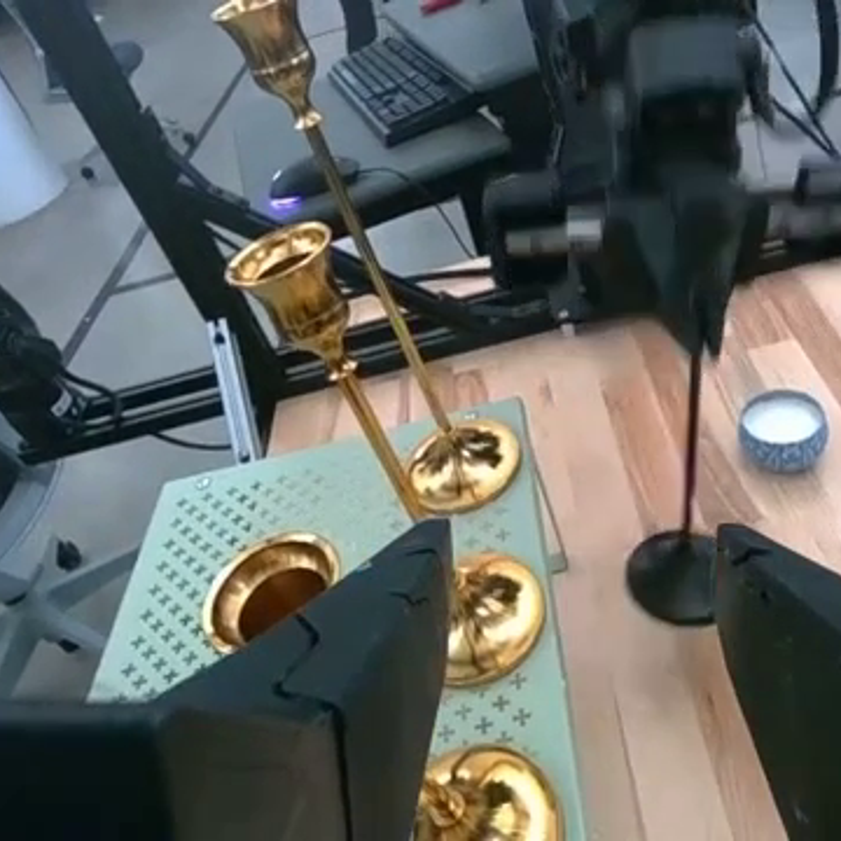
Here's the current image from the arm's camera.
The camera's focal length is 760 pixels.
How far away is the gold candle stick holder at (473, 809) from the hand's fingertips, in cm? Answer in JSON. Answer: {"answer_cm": 19.0}
